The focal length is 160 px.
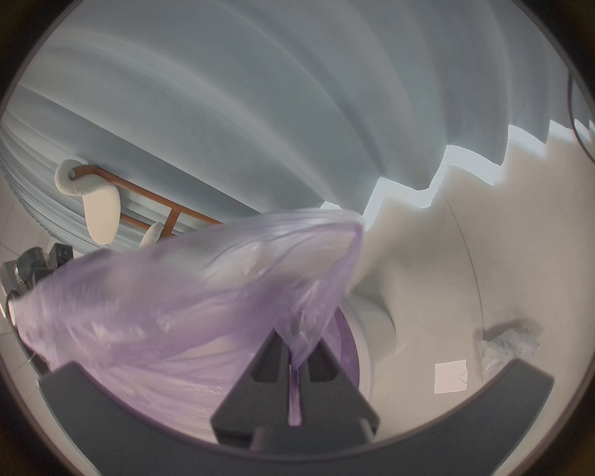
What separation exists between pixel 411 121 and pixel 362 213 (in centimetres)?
24.1

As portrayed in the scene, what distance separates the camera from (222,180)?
337mm

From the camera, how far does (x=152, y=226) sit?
1.189ft

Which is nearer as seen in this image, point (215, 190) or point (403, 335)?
point (403, 335)

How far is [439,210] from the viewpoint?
10.95 inches

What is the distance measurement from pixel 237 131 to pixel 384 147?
30.4 centimetres

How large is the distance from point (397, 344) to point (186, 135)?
0.60 metres

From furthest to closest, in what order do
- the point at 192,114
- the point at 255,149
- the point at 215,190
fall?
1. the point at 215,190
2. the point at 255,149
3. the point at 192,114

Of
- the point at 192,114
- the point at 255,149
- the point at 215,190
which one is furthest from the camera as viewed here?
the point at 215,190

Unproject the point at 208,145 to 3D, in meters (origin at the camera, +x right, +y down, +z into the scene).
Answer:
(-0.188, -0.197, 0.283)

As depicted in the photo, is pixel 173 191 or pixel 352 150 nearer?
pixel 352 150

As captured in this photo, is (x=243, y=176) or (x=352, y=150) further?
(x=243, y=176)

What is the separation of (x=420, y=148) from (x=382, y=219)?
19.8cm

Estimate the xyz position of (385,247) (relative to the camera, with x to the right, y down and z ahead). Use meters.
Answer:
(0.206, 0.019, 0.346)

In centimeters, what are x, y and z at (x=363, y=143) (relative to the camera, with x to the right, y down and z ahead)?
(14.1, -20.1, 29.3)

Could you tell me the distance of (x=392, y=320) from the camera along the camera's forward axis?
0.28 m

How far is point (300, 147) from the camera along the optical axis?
0.23 metres

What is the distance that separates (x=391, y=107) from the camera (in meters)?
0.17

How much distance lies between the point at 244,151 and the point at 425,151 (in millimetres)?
366

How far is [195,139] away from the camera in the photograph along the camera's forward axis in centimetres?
26.4

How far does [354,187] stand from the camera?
33.0cm

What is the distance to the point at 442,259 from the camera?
249 mm

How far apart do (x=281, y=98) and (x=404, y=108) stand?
0.18 metres
